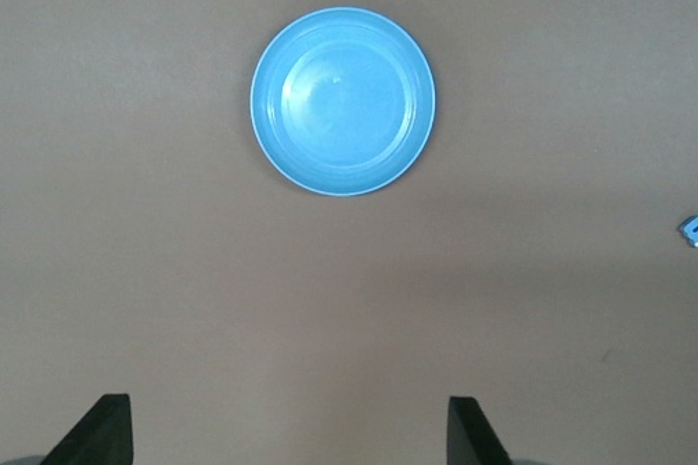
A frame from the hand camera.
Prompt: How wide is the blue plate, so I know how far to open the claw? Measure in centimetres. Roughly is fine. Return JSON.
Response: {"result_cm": 20}

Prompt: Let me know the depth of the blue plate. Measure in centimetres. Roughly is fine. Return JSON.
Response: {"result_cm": 59}

